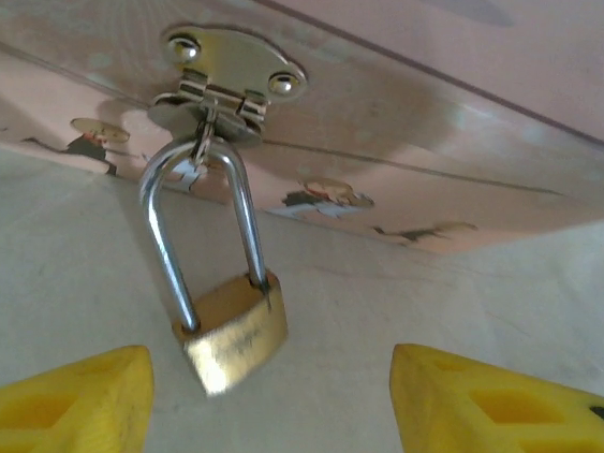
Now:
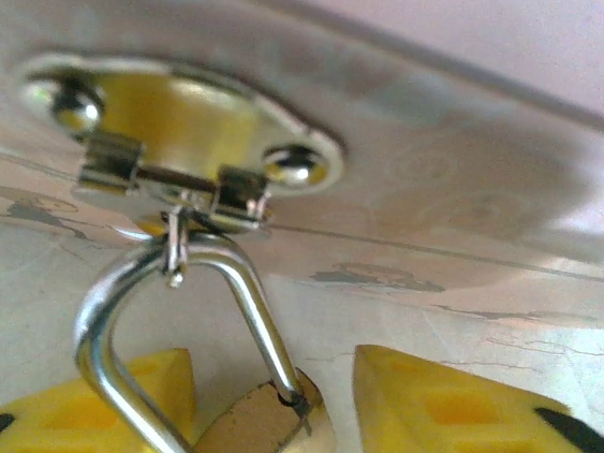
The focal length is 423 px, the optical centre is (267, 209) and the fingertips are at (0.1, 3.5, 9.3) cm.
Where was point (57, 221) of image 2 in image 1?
[103, 154]
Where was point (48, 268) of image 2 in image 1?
[86, 197]
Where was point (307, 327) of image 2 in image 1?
[278, 252]
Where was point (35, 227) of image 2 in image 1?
[78, 164]
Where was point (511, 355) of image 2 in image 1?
[430, 273]
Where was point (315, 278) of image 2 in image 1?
[286, 203]
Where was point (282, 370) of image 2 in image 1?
[256, 256]
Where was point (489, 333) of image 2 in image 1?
[413, 256]
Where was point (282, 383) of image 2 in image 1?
[254, 267]
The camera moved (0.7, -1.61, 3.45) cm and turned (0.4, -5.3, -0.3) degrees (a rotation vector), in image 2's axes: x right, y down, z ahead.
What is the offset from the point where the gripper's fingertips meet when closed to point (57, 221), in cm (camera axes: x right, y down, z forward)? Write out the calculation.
In image 1: (103, 154)
Lens distortion: small
Without the rotation = (103, 154) rotated by (-0.4, 5.3, 0.3) degrees = (147, 158)
Parallax in x = 147 - 57 = 90 px
Pixels from centre = 147 - 267 = -120 px
Depth = (focal length × move right - pixels from centre × move ahead) / parallax = (423 × 0.7 - (-120) × 3.45) / 90 = (296.1 - (-414)) / 90 = 710.1 / 90 = 7.9 cm
Right of the camera = (x - centre x) × depth / focal length = (57 - 267) × 7.9 / 423 = -3.9 cm
Down from the camera = (y - centre y) × depth / focal length = (221 - 209) × 7.9 / 423 = 0.2 cm
Offset = (right, down, depth) - fingertips = (-3.9, 0.2, 7.9) - (0.1, 3.5, 9.3) = (-4.0, -3.3, -1.4) cm
Between the fingers? no
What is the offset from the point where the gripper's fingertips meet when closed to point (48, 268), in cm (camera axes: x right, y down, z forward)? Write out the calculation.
In image 1: (86, 197)
Lens distortion: small
Without the rotation = (86, 197) rotated by (-0.4, 5.3, 0.3) degrees = (131, 200)
Parallax in x = 131 - 48 = 83 px
Pixels from centre = 131 - 267 = -136 px
Depth = (focal length × move right - pixels from centre × move ahead) / parallax = (423 × 0.7 - (-136) × 3.45) / 83 = (296.1 - (-469.2)) / 83 = 765.3 / 83 = 9.2 cm
Right of the camera = (x - centre x) × depth / focal length = (48 - 267) × 9.2 / 423 = -4.8 cm
Down from the camera = (y - centre y) × depth / focal length = (268 - 209) × 9.2 / 423 = 1.3 cm
Offset = (right, down, depth) - fingertips = (-4.8, 1.3, 9.2) - (0.1, 3.5, 9.3) = (-4.9, -2.2, -0.1) cm
Between the fingers? no
